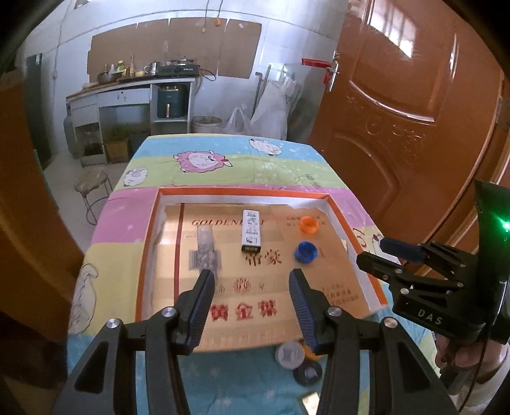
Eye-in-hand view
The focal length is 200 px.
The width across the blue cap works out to 2.9 cm.
